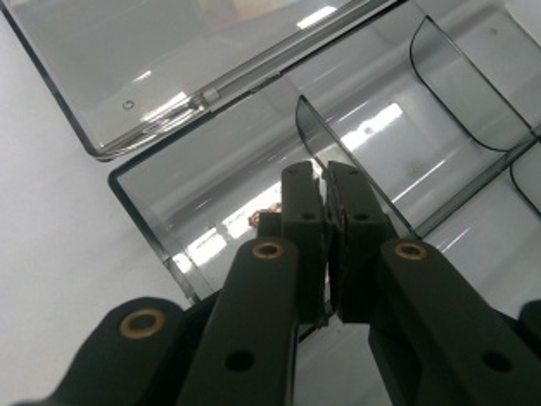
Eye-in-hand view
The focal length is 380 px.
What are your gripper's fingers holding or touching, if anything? Possibly a clear divider; it's hard to tell
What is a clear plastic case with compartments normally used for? It is normally used for storing and sorting small items.
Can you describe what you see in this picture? Your dark gripper fingers are reaching over an open, see-through plastic case with compartments, which rests on a pale surface.
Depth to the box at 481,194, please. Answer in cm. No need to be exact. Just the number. 14
